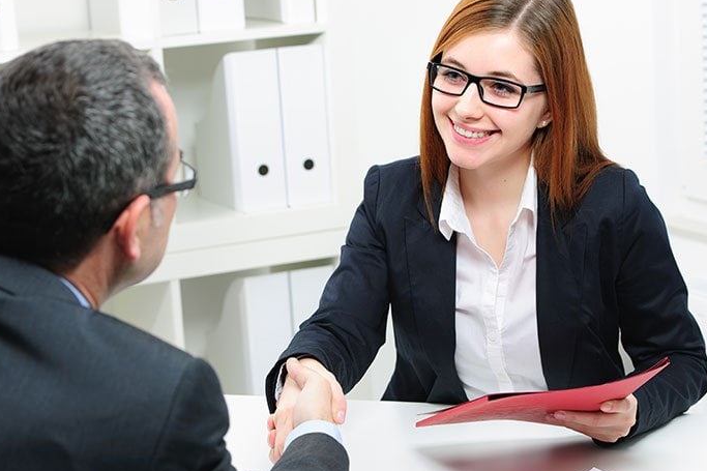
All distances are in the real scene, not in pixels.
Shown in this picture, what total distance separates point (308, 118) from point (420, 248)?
2.92 ft

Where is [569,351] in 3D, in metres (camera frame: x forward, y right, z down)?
(2.09, 0.39, 0.21)

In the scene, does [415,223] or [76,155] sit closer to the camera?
[76,155]

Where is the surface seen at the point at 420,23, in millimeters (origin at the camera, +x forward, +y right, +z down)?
(3442, 198, -624)

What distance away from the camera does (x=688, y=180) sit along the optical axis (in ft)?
10.1

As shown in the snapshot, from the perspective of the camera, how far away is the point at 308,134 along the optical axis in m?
2.95

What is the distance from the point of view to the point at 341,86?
2957 mm

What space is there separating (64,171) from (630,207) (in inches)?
46.3

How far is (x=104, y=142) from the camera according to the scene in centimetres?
113

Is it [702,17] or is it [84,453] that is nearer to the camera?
[84,453]

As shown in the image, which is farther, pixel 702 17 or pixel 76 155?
pixel 702 17

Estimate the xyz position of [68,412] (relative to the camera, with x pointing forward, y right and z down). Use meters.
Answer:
(1.11, -0.27, 0.17)

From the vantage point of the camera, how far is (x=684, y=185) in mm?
3093

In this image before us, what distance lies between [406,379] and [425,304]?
22cm

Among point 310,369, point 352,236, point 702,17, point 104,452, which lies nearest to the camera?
point 104,452

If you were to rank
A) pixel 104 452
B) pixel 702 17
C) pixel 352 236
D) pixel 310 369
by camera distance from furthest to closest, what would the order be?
1. pixel 702 17
2. pixel 352 236
3. pixel 310 369
4. pixel 104 452

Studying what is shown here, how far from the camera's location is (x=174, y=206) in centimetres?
126

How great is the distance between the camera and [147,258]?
49.4 inches

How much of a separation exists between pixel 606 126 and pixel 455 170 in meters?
1.11

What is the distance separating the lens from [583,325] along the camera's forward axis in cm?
206

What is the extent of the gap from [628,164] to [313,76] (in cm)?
91

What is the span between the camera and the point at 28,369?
1121 millimetres

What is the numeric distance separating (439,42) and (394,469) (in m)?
0.79
